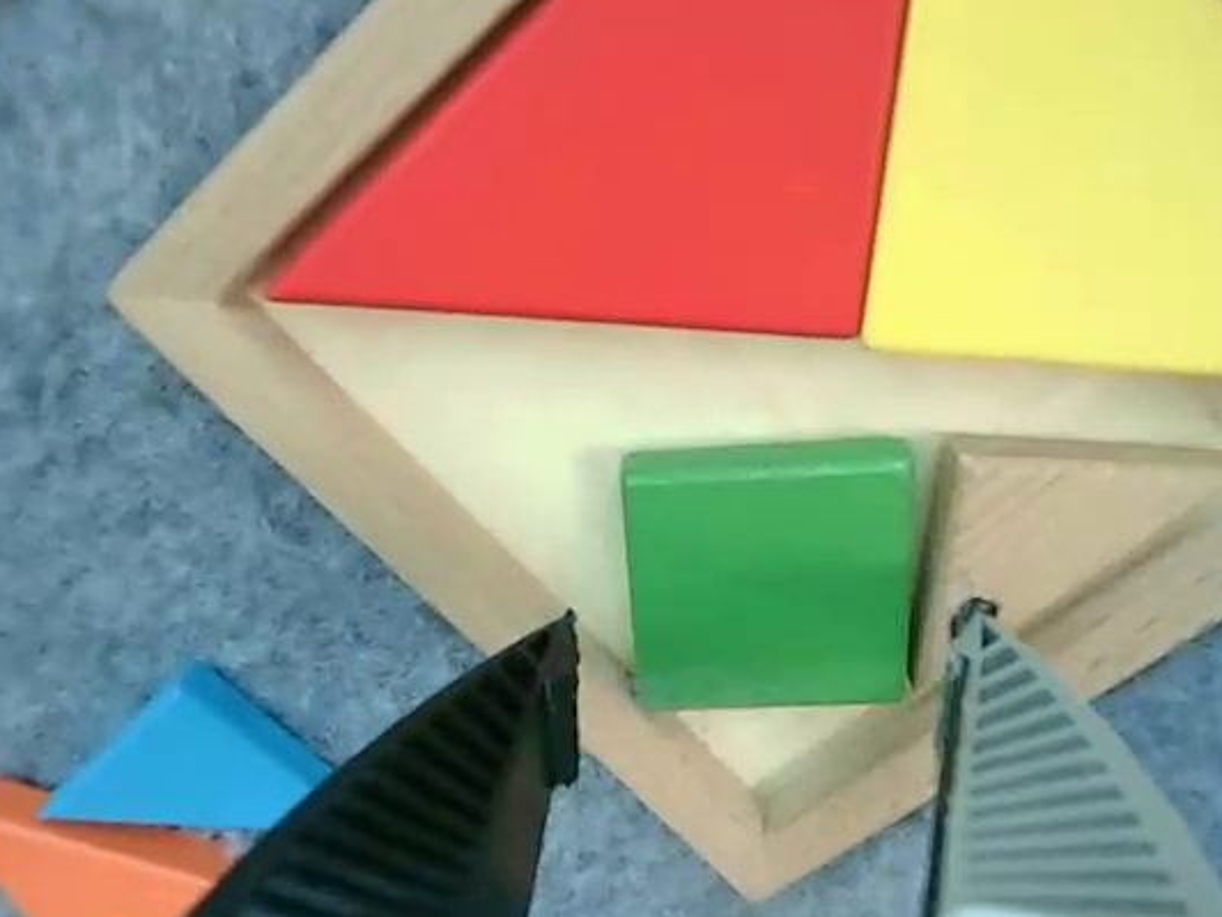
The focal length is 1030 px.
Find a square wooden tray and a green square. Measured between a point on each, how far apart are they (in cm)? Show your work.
Square wooden tray: pixel (244, 336), depth ≈ 12.2 cm
Green square: pixel (770, 568), depth ≈ 13.1 cm
Offset across the image ≈ 6.9 cm
Depth offset = 13.1 - 12.2 = 0.9 cm
Distance = √(offset across the image² + depth offset²) = √(6.9² + 0.9²) = 7.0 cm
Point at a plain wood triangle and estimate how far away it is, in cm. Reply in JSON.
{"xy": [1062, 518], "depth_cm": 12.8}
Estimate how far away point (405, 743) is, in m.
0.102
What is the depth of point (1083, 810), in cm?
8.9
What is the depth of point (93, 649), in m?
0.150
